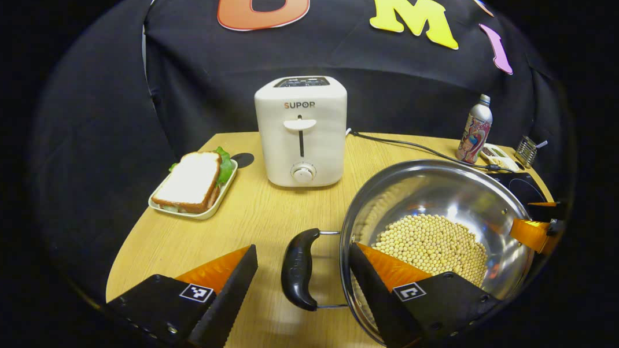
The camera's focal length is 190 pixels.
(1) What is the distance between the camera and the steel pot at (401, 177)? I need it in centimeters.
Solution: ~19.9cm
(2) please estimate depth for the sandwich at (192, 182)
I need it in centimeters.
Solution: ~23.1cm
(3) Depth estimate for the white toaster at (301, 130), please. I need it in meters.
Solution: ~0.212m
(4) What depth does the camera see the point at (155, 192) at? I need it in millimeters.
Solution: ~213mm
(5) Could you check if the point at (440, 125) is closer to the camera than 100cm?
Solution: Yep
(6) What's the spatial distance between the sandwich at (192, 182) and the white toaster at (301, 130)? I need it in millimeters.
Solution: ~177mm
